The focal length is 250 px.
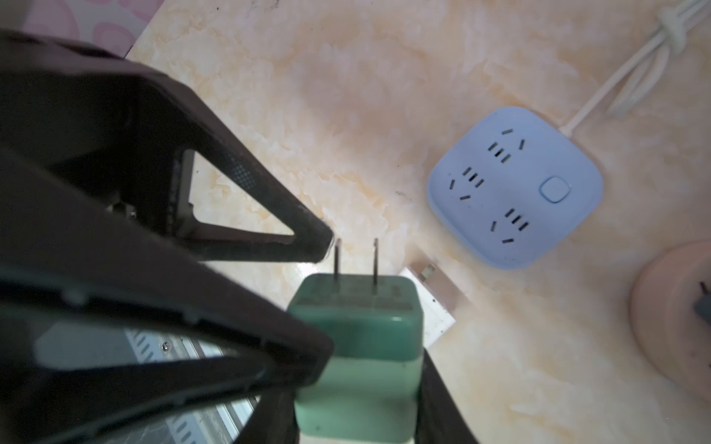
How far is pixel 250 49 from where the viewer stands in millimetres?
304

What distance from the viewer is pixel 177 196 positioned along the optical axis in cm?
9.3

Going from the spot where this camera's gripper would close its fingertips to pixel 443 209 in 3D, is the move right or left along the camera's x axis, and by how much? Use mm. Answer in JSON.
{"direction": "right", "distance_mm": 72}

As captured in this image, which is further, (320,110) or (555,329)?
(320,110)

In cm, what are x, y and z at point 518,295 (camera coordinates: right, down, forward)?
(13.4, 5.5, 20.3)

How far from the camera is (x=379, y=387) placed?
0.07 meters

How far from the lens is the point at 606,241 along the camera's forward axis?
0.19 meters

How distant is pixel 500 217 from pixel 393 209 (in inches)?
3.49

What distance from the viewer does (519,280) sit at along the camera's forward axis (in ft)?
0.67

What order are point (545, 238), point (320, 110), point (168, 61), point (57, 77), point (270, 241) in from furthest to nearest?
point (168, 61) > point (320, 110) > point (545, 238) > point (270, 241) > point (57, 77)

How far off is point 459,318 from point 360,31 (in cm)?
28.3

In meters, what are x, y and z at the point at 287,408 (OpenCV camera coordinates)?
(-0.020, 0.053, 0.076)

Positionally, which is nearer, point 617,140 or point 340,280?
point 340,280

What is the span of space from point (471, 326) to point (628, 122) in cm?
19.2

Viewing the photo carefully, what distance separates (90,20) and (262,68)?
1.087 ft

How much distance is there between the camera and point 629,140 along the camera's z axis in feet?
0.62

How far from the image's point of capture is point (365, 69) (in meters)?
0.26

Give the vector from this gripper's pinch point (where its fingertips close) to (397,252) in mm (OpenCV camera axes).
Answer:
(42, -24, 139)

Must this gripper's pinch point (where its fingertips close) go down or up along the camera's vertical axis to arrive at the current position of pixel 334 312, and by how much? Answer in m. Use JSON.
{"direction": "up", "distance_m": 0.027}

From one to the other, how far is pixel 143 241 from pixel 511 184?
0.21m

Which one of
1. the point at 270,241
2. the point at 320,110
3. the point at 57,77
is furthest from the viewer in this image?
the point at 320,110

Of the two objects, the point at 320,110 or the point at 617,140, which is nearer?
the point at 617,140

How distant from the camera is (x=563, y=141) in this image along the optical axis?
177mm

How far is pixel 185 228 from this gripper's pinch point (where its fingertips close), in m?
0.09

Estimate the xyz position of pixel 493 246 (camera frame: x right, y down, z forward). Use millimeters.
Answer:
(104, 16, 184)

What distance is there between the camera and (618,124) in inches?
7.59

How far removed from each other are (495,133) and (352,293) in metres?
0.18
